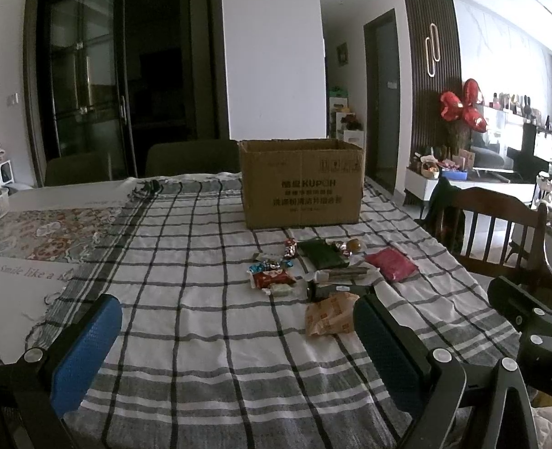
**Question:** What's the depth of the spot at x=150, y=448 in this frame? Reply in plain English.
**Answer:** It's about 15.6 cm away.

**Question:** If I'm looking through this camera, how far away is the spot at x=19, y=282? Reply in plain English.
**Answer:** Maybe 32.2 cm.

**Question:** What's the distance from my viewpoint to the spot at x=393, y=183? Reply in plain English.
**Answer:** About 297.2 cm from the camera.

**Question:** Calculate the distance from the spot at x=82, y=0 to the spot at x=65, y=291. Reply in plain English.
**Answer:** Looks like 212.8 cm.

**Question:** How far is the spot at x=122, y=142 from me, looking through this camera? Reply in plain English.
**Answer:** I'd say 164.1 cm.

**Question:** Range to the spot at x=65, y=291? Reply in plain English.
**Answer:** It's about 32.6 cm away.

